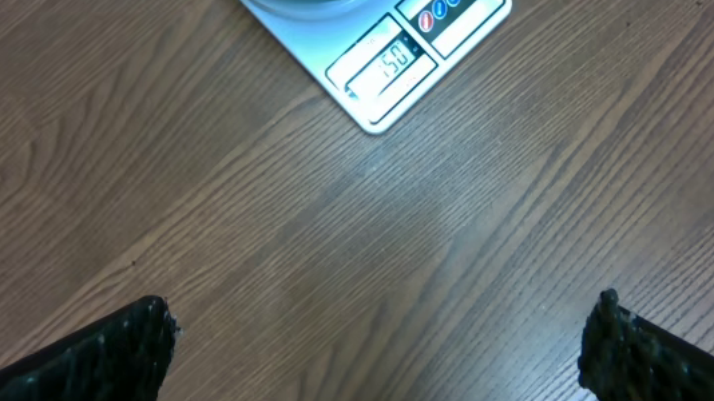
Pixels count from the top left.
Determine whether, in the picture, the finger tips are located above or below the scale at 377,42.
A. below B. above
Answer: A
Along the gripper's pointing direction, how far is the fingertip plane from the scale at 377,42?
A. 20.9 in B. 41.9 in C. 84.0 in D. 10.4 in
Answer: D
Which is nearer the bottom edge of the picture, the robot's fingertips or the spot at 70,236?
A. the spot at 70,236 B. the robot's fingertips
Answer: B
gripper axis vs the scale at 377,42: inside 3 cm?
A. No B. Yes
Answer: B
